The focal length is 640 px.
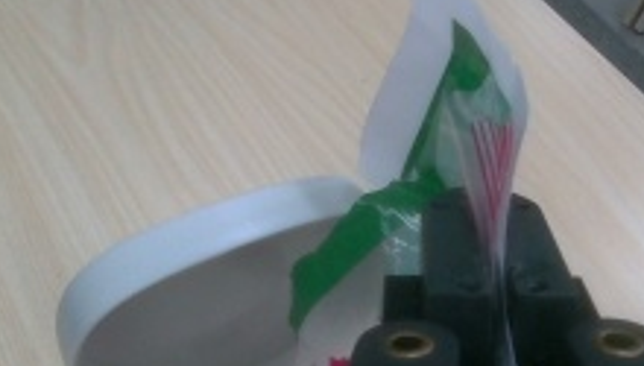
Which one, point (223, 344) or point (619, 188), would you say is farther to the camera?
point (619, 188)

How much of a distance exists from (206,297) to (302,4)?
1.171ft

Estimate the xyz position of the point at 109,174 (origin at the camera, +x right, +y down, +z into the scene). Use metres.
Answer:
(-0.107, -0.004, 0.347)

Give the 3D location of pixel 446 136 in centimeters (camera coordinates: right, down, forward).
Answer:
(2.3, -0.8, 11.3)

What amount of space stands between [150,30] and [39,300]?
0.619ft

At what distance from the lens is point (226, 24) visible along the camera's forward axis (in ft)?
1.416

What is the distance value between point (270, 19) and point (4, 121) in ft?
0.571

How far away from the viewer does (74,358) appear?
12.2 centimetres

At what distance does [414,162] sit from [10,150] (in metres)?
0.286

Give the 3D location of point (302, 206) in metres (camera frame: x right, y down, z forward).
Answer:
(-0.003, 0.005, 0.129)

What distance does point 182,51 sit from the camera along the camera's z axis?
410mm

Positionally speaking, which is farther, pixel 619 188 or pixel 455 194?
pixel 619 188

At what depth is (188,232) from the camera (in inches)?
4.76

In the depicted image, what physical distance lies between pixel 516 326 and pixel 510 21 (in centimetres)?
45.2

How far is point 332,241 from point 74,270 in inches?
8.70

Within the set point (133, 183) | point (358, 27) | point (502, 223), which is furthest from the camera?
point (358, 27)

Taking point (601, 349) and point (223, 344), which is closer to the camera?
point (601, 349)

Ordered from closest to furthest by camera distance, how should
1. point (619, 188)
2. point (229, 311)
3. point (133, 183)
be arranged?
point (229, 311) → point (133, 183) → point (619, 188)

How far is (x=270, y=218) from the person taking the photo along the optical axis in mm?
125

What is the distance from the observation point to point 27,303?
0.299 metres

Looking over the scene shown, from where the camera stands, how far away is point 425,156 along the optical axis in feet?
0.388

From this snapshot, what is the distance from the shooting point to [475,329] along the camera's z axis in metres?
0.077

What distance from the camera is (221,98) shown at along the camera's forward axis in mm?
391
